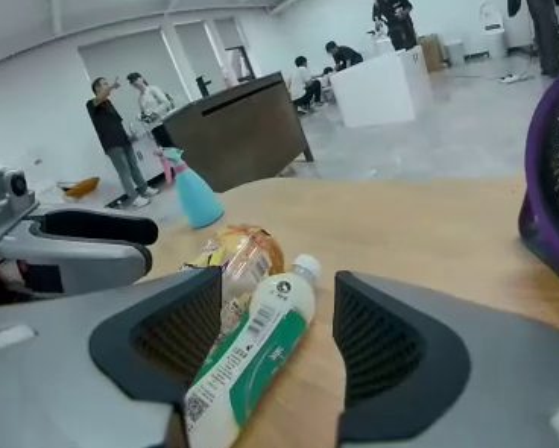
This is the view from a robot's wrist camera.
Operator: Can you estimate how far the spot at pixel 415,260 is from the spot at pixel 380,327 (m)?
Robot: They're about 0.201 metres apart.
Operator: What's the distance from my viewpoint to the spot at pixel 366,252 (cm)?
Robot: It's about 28.4 centimetres away.
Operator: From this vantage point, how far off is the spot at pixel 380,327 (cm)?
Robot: About 7.9 centimetres.
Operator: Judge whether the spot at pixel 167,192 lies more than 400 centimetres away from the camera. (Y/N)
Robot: N
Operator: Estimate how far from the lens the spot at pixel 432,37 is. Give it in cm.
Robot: Roughly 260.9 centimetres from the viewpoint.
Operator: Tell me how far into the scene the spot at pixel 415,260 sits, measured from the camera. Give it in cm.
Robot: I'd estimate 24.3 centimetres.
